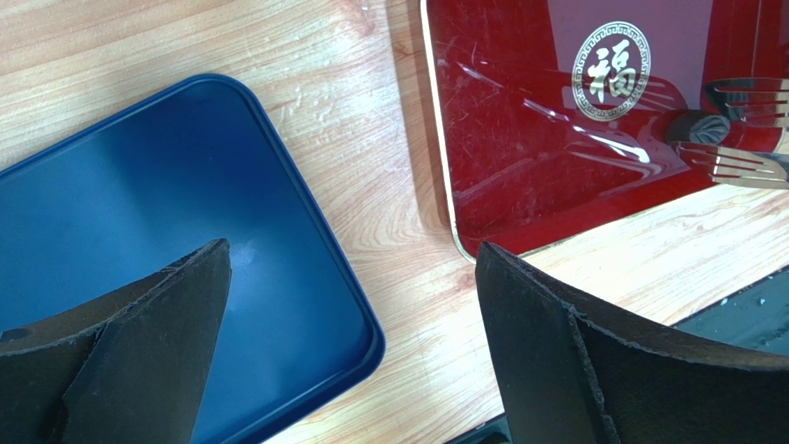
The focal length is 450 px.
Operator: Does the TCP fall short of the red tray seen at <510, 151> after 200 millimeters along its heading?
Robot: Nope.
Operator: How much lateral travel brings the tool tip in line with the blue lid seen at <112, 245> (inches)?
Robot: Just about 4.4 inches to the left.
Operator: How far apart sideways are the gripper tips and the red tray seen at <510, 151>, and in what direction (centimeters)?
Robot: Roughly 8.8 centimeters to the right for the red tray seen at <510, 151>.
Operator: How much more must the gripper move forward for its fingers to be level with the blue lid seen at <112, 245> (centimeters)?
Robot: Approximately 3.5 centimeters.
